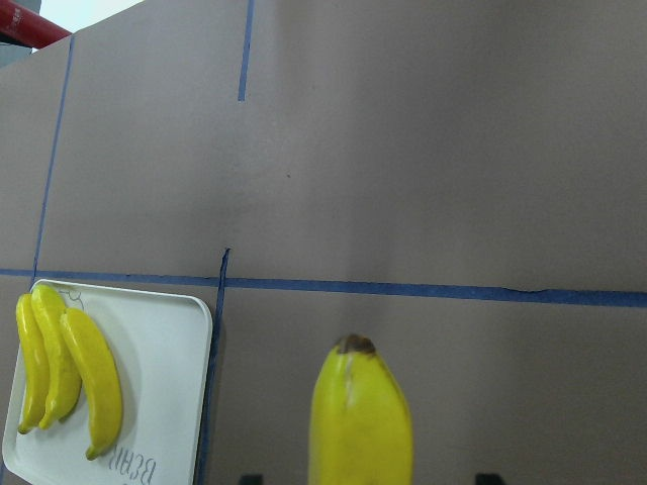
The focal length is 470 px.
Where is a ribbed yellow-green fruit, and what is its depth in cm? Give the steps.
Position in the image: (34, 356)
Endpoints: (32, 307), (34, 426)
Size in pixels = √((34 - 32)² + (426 - 307)²) = 119 px
Actual size ≈ 15.9 cm
Depth = focal length · actual size / size in pixels = 470 · 15.9 / 119 = 62.8 cm
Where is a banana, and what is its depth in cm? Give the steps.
Position in the image: (88, 348)
Endpoints: (81, 311), (108, 448)
Size in pixels = √((108 - 81)² + (448 - 311)²) = 140 px
Actual size ≈ 17.5 cm
Depth = focal length · actual size / size in pixels = 470 · 17.5 / 140 = 58.8 cm
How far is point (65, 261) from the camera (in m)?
0.681
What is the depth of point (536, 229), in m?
0.340
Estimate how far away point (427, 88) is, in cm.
40.6
